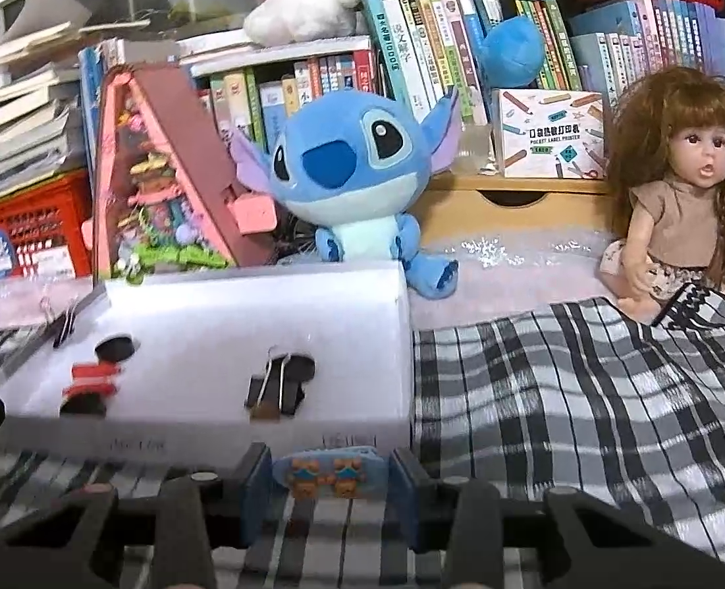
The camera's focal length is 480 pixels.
In camera coordinates, the surface at x=21, y=489 has a depth of 9 inches.
Of the surface at x=5, y=67 and the surface at x=418, y=504, the more distant from the viewpoint is the surface at x=5, y=67.
Comparing the surface at x=539, y=257 and the surface at x=566, y=530, the smaller distance from the camera belongs to the surface at x=566, y=530.
